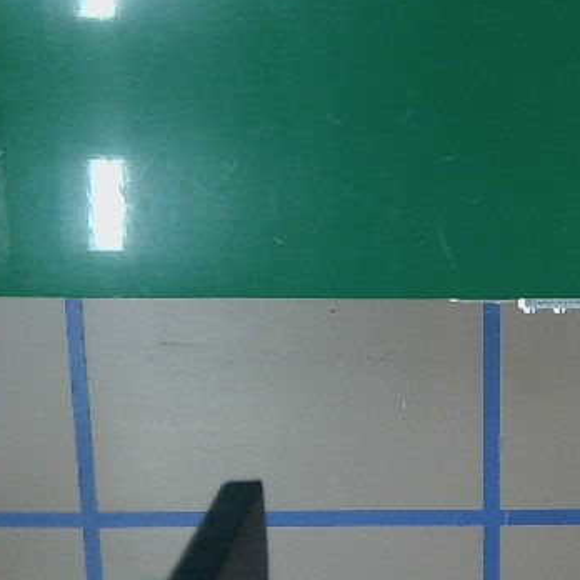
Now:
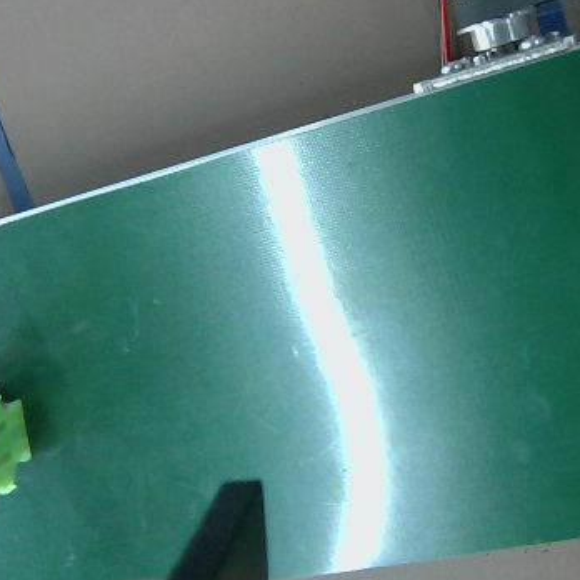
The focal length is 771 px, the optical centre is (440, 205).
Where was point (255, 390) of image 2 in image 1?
[232, 158]
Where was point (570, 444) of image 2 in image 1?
[442, 238]
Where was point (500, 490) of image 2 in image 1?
[387, 263]
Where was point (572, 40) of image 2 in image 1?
out of view
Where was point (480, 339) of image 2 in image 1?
[403, 154]
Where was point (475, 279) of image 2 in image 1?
[412, 113]
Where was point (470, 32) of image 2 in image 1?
out of view
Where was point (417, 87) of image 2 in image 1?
out of view
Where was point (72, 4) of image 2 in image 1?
out of view
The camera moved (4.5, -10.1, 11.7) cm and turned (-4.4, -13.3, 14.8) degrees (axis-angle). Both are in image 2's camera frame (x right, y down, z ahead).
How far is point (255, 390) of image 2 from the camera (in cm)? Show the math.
Same point in image 1: (232, 158)
Lens distortion: small
With the camera's turn undone = (232, 158) rotated by (4.4, 13.3, -14.8) degrees = (401, 132)
Disparity in y = 132 - 390 = -258 px
Pixels from centre = 132 - 205 = -73 px
Depth = (focal length * move down - pixels from centre * move ahead) / disparity = (771 * (-10.1) - (-73) * 11.7) / (-258) = (-7787.1 - (-854.1)) / (-258) = -6933 / (-258) = 26.9 cm
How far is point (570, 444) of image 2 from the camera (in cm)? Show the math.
Same point in image 1: (442, 238)
Lens distortion: small
With the camera's turn undone = (442, 238) rotated by (4.4, 13.3, -14.8) degrees = (623, 154)
Disparity in y = 154 - 444 = -290 px
Pixels from centre = 154 - 205 = -51 px
Depth = (focal length * move down - pixels from centre * move ahead) / disparity = (771 * (-10.1) - (-51) * 11.7) / (-290) = (-7787.1 - (-596.7)) / (-290) = -7190.4 / (-290) = 24.8 cm
